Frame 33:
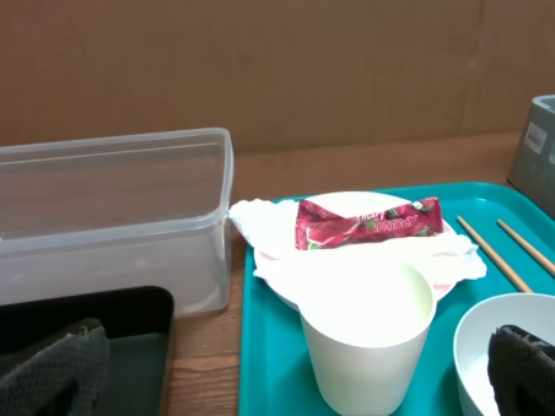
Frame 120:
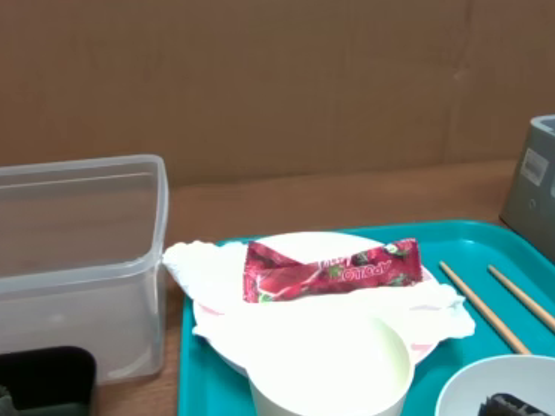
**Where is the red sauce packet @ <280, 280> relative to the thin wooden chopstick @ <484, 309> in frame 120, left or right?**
left

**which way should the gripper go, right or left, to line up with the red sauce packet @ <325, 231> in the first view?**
right

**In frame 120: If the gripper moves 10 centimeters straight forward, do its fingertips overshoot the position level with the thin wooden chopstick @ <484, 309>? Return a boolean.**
false

